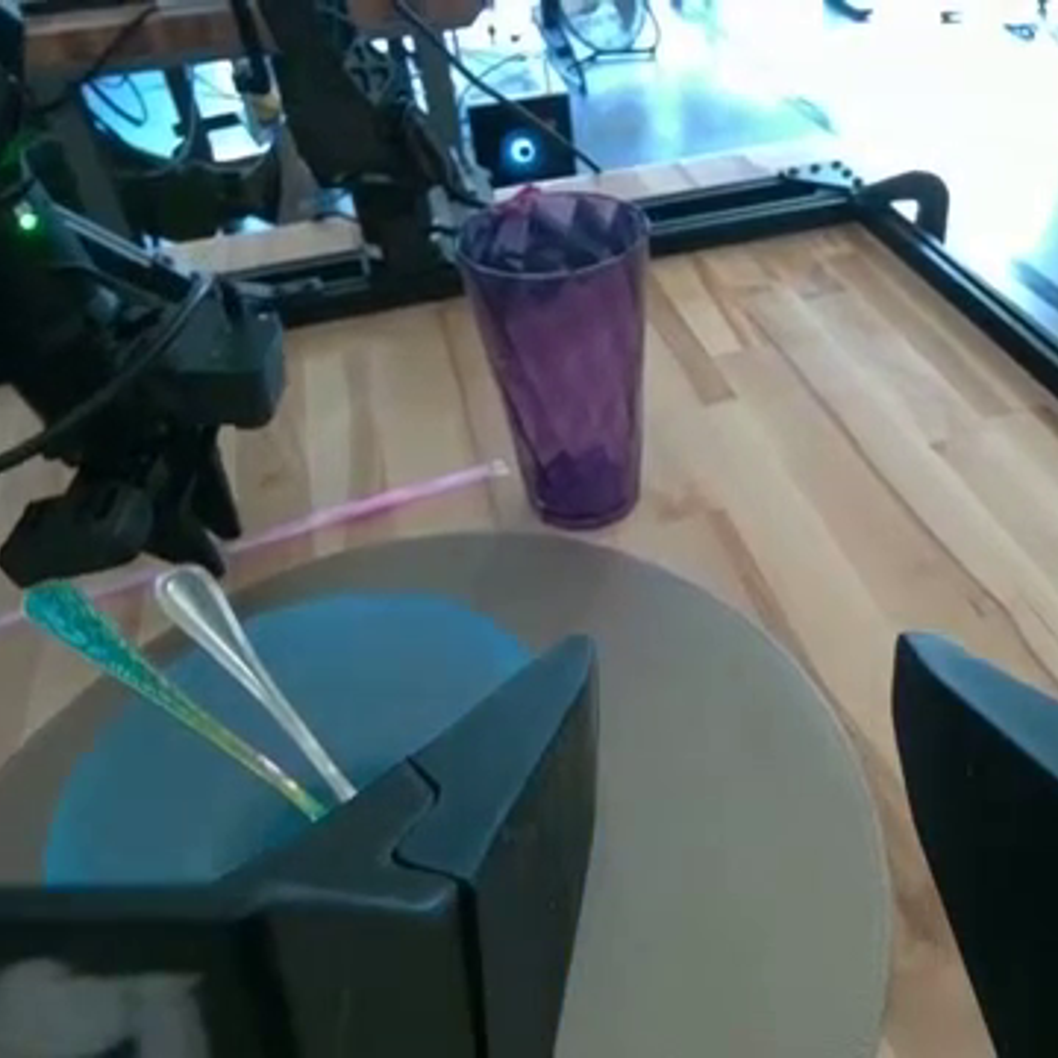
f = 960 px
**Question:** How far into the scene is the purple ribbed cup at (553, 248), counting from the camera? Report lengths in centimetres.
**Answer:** ~47.0 centimetres.

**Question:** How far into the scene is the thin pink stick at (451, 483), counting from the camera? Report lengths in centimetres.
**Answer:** ~55.6 centimetres.

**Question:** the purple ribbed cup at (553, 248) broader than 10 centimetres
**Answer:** Nope.

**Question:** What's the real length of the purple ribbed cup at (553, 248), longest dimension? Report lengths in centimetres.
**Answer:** ~16.3 centimetres.

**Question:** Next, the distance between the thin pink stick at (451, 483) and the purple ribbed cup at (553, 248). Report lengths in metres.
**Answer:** ~0.158 metres.

